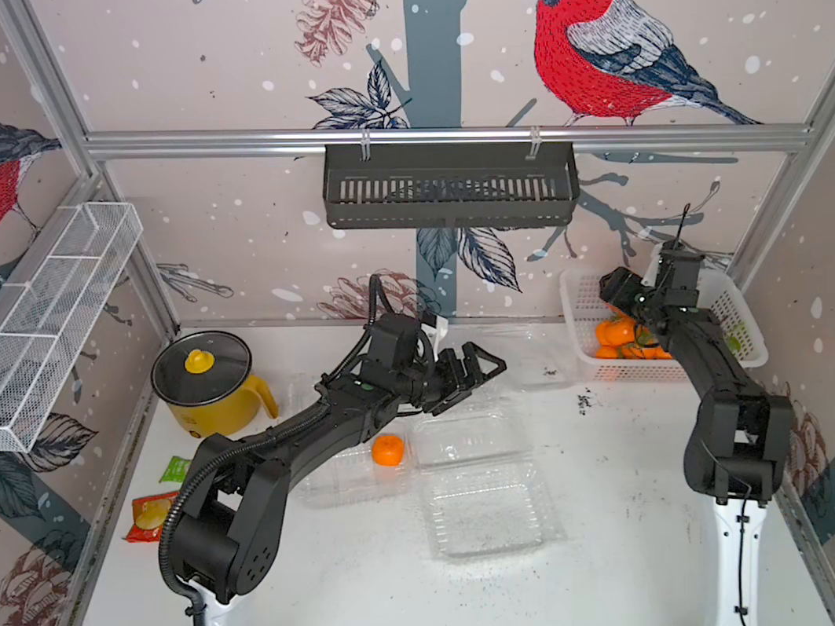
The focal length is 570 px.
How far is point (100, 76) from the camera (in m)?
0.897
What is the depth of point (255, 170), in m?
1.015
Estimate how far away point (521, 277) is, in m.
1.208
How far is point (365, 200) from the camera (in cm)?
94.5
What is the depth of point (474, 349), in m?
0.811
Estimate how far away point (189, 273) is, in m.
1.187
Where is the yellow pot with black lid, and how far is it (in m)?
(206, 380), 1.083 m
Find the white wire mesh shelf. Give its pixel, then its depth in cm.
(100, 235), 94.4 cm
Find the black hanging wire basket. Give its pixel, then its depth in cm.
(521, 183), 95.6 cm
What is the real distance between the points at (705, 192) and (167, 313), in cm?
110.6
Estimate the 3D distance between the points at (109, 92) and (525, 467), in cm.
90.3
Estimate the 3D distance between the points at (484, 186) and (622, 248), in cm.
31.7
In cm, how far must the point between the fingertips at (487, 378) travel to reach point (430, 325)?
12.4
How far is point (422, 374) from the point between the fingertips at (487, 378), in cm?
15.4
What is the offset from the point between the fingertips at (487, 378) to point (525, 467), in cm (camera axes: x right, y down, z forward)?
7.0, 14.7, 4.9
